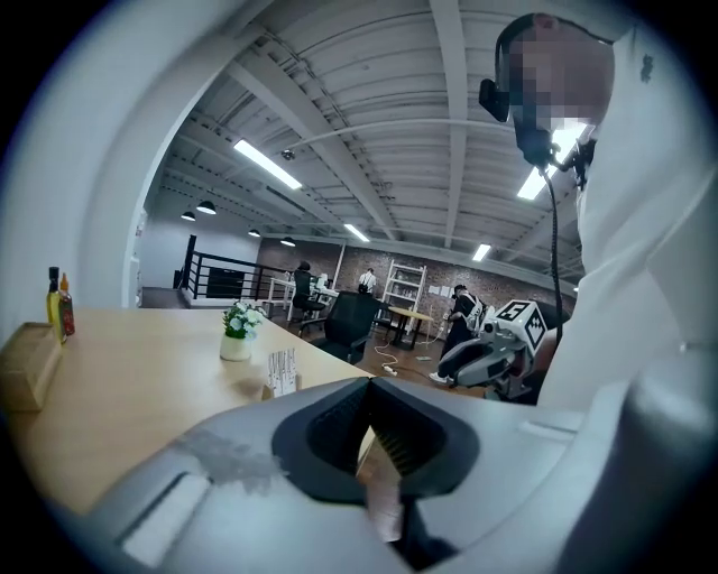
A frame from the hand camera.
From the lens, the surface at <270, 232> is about 5.55 m away.
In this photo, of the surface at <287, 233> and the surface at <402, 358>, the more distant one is the surface at <287, 233>.
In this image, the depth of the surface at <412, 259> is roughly 4.58 m.
